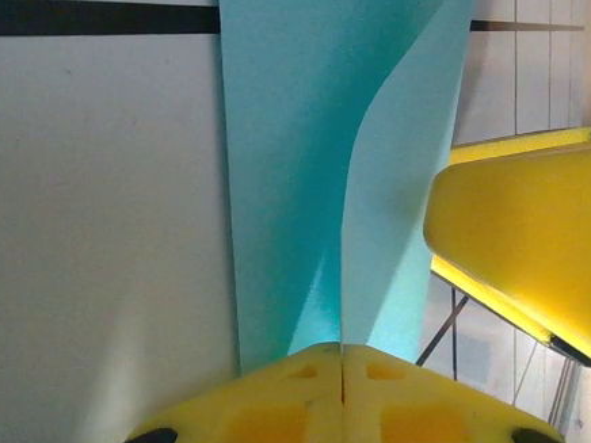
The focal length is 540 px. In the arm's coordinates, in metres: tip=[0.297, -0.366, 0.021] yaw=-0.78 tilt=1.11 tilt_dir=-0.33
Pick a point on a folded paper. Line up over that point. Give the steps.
Folded paper: pixel (305, 118)
Spot straight below the gripper: (281, 358)
Error right in the image ≈ 0.007 m
Error up in the image ≈ 0.045 m
Image right, in the arm's axes = (cos(yaw), sin(yaw)) = (cos(-0.78), sin(-0.78)) = (0.711, -0.703)
Image up, in the arm's axes = (-sin(yaw), cos(yaw)) = (0.703, 0.711)
Move = error right × image right + error up × image up = 0.007 × (0.711, -0.703) + 0.045 × (0.703, 0.711) = (0.037, 0.027) m
New position = tip + move = (0.297, -0.366) + (0.037, 0.027) = (0.334, -0.339) m
Distance to move = √(0.037² + 0.027²) = 0.046 m
Lined up already (within 0.02 m)? 0.046 ≥ 0.02, so no
